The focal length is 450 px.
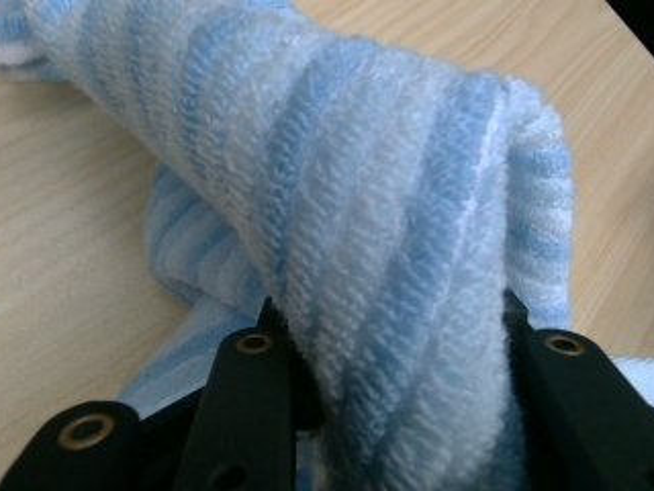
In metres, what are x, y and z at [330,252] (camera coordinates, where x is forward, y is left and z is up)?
(0.071, -0.001, -0.001)

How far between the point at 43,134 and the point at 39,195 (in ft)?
0.071

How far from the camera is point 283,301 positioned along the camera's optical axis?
0.252 feet

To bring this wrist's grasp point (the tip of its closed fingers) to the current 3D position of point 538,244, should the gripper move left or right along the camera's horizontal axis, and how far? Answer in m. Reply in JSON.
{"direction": "right", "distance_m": 0.033}

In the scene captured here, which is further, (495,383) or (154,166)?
(154,166)

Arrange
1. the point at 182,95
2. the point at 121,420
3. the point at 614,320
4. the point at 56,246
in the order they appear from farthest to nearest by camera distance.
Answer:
the point at 614,320 → the point at 56,246 → the point at 182,95 → the point at 121,420

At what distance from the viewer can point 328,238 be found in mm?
72

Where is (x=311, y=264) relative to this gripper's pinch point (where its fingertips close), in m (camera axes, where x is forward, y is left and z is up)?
(-0.040, 0.016, 0.004)

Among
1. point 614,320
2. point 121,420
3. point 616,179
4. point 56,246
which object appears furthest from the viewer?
point 616,179

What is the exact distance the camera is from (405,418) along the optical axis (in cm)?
6.3

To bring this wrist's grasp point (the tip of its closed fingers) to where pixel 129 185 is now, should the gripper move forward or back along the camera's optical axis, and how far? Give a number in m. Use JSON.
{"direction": "forward", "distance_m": 0.038}

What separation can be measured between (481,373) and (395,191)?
3.0 cm

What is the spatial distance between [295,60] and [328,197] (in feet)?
0.096

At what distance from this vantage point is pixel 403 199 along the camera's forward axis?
0.228 ft

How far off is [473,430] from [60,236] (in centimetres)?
13.2

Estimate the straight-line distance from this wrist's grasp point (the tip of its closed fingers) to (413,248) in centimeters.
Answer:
4.6

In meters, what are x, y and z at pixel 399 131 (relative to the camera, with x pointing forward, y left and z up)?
(0.073, -0.012, 0.019)

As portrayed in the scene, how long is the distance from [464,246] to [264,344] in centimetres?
3.9

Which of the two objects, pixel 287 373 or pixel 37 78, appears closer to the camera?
pixel 287 373

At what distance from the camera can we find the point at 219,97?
84 mm

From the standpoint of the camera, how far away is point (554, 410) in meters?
0.060

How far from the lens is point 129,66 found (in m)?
0.094

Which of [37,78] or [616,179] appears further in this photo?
[616,179]

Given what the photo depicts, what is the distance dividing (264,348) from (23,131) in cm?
12.3

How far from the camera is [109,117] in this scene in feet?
0.512

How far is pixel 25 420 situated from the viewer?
0.123 m

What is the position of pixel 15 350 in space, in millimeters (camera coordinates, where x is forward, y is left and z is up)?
(127, 87, -29)
